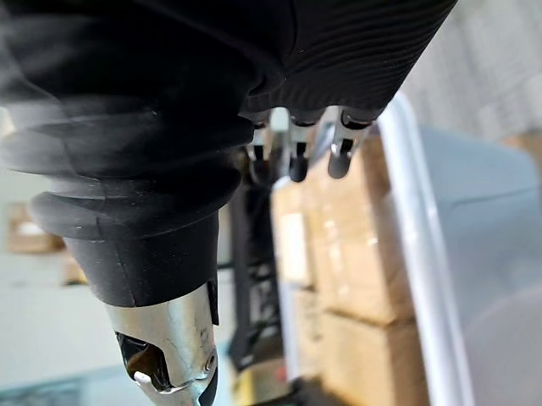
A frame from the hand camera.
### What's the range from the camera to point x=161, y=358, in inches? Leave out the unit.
3.2

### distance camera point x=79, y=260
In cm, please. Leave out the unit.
6.6

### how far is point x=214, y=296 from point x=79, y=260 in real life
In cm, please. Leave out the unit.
4.5

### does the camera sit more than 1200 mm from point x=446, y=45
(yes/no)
No

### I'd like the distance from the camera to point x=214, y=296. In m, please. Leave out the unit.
0.094

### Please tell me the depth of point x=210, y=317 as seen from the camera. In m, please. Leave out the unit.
0.092

